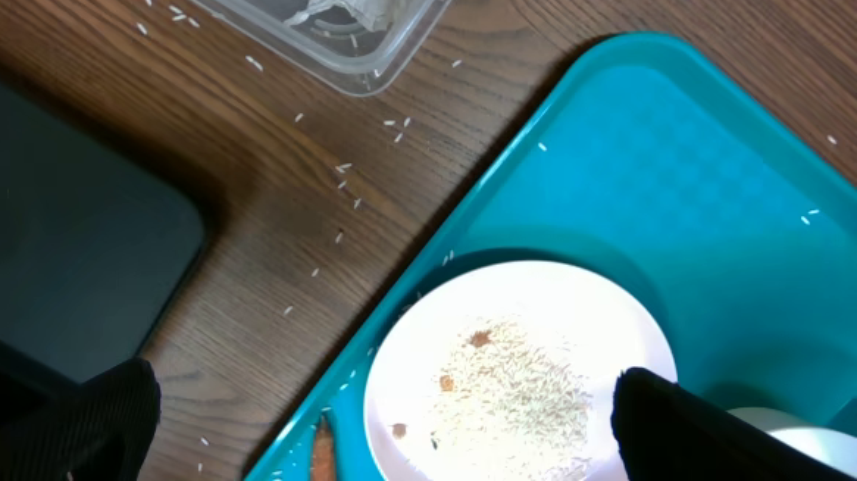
Query: Is the gripper going to be short of the teal tray at pixel [653, 186] even after moving 30cm in the direction it points? Return JSON.
Result: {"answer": false}
Query: Should the hand be moved left or right to match up with the teal tray at pixel [653, 186]? Return JSON.
Result: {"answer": "right"}
